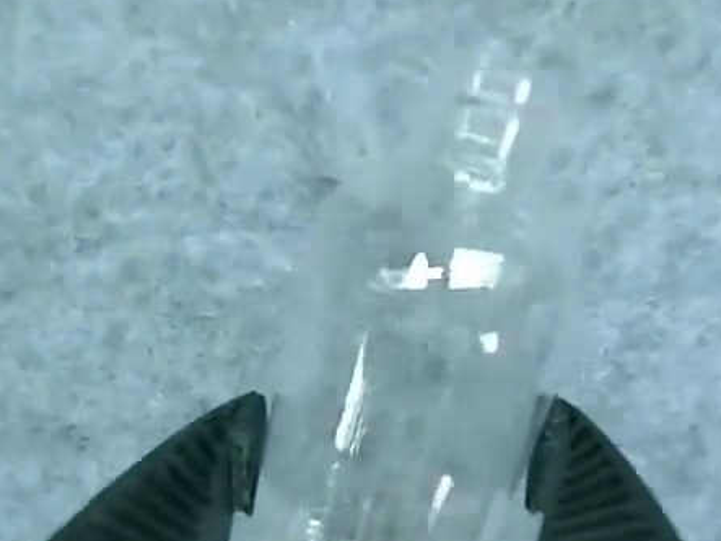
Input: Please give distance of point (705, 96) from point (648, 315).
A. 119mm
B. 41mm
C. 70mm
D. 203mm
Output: B. 41mm
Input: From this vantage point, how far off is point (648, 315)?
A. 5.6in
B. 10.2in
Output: A. 5.6in
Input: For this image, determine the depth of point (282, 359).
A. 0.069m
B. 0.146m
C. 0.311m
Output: B. 0.146m
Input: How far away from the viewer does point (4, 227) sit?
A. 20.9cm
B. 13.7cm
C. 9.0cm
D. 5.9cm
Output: B. 13.7cm
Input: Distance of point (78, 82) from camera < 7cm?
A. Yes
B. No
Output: B. No
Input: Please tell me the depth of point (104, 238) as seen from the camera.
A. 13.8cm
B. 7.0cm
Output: A. 13.8cm
